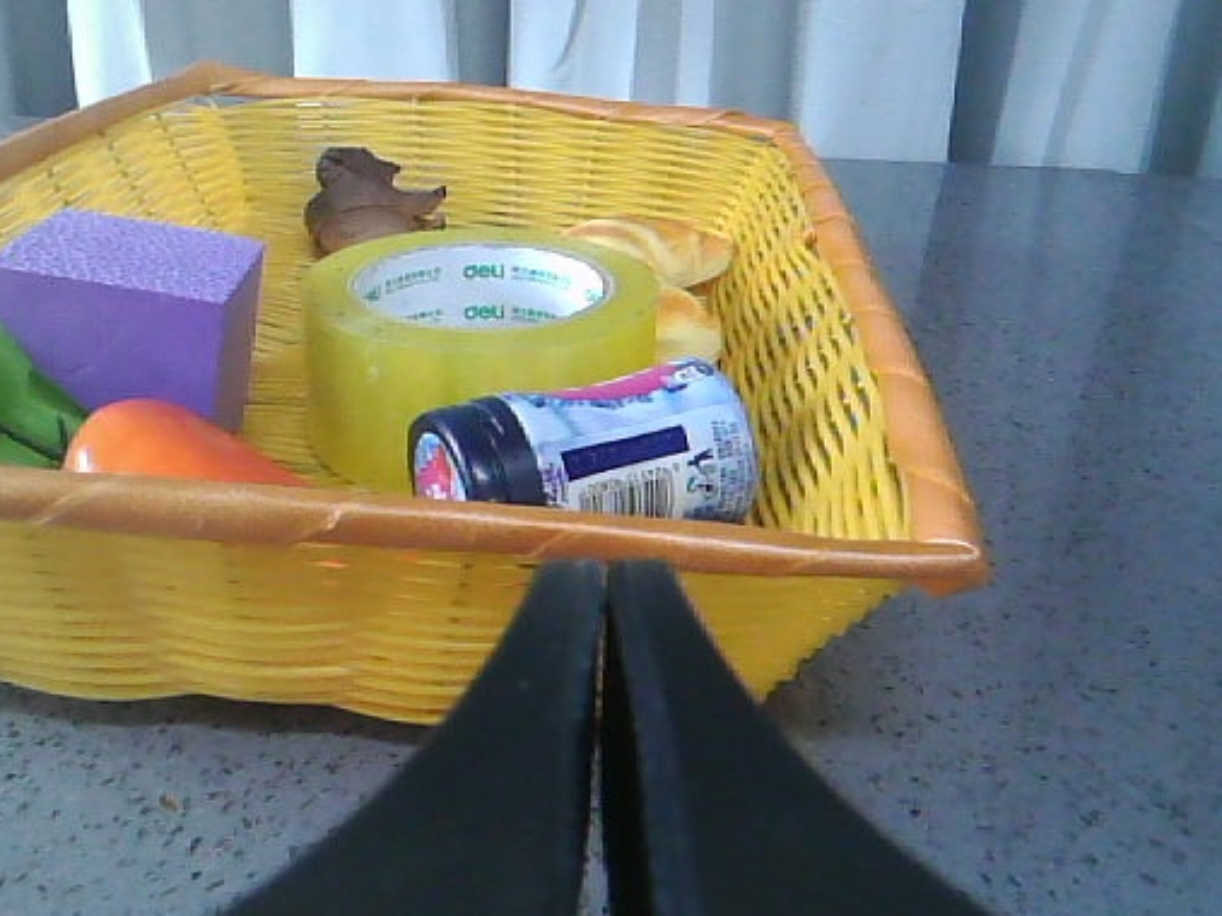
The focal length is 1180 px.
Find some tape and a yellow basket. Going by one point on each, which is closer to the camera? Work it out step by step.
Tape: at (442, 350), depth: about 32.3 cm
Yellow basket: at (71, 584), depth: about 23.3 cm
Depths: 23.3 < 32.3
Closer: yellow basket
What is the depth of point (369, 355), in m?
0.33
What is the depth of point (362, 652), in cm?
24.5
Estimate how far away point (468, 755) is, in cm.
7.8
